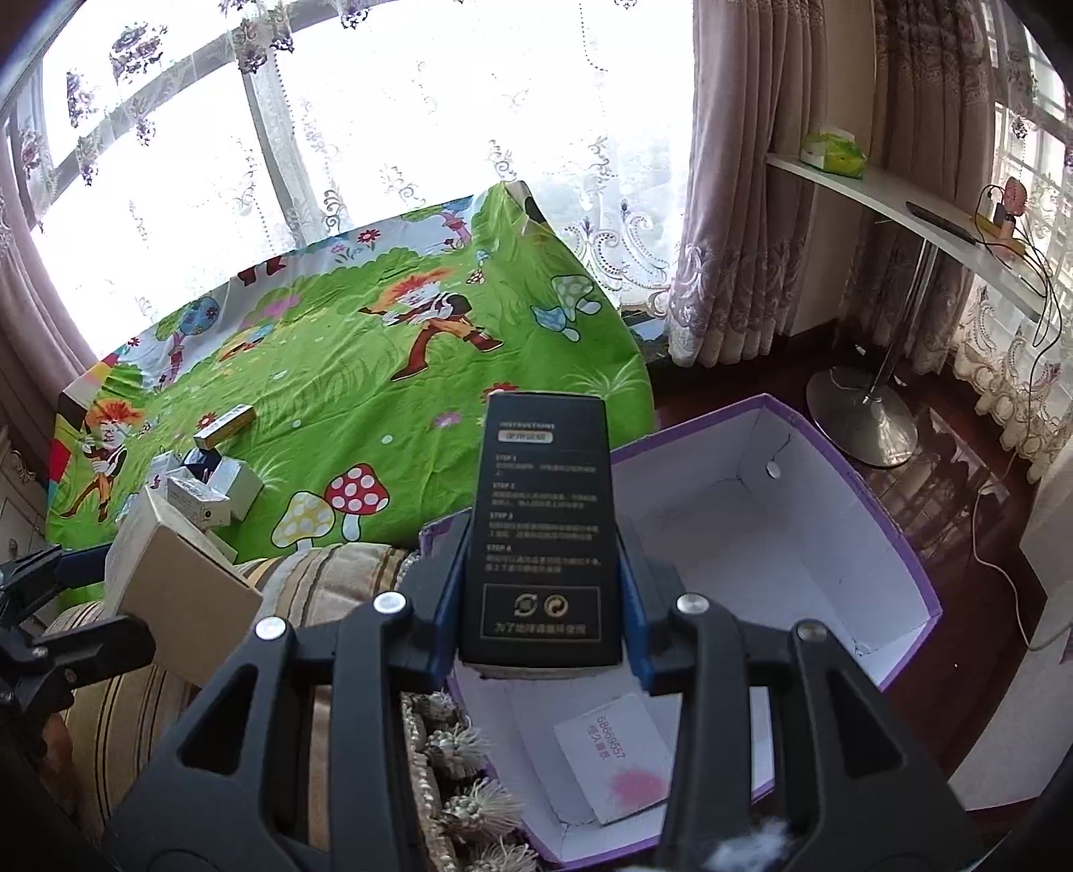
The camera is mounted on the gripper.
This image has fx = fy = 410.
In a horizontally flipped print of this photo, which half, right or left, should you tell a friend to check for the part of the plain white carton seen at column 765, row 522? left
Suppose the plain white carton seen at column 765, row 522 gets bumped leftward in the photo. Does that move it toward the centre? yes
